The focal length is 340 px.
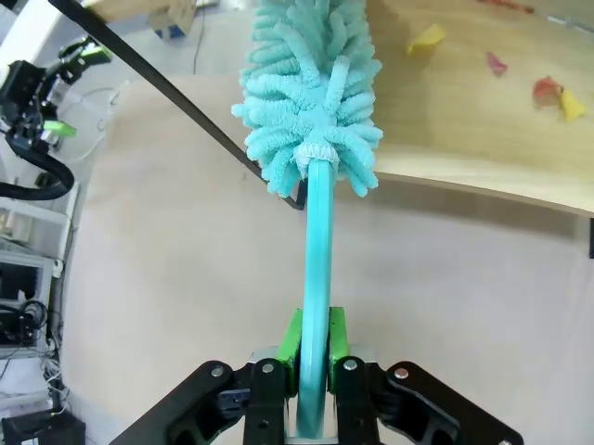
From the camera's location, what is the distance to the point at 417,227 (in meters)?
0.367

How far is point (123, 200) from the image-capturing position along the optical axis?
542 mm

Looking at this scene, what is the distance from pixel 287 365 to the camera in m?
0.108

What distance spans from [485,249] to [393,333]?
14.0 cm

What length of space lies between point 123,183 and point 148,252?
0.481 feet

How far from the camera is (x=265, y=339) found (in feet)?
1.346

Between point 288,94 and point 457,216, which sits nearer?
point 288,94

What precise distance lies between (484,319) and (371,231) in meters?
0.166

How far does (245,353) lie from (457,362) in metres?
0.259

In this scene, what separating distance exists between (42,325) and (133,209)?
182.5 centimetres

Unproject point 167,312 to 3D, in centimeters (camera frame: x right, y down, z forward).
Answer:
(-17.9, 12.0, 47.2)

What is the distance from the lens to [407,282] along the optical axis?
14.19 inches

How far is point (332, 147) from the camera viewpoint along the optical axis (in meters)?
0.129

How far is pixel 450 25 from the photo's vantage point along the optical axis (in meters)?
0.236

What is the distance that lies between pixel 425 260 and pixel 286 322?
18.0 centimetres

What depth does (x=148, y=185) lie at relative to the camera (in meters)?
0.525

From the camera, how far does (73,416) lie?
1.631m

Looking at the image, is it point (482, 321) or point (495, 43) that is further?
point (482, 321)

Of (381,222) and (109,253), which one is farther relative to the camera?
(109,253)

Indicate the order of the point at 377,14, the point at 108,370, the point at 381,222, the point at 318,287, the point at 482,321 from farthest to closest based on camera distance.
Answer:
1. the point at 108,370
2. the point at 381,222
3. the point at 482,321
4. the point at 377,14
5. the point at 318,287

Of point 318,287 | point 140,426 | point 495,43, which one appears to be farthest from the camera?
point 495,43

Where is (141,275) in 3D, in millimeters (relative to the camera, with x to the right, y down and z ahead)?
(-233, 69, 502)

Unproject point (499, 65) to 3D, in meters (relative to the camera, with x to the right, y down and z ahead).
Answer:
(0.179, -0.141, 0.221)
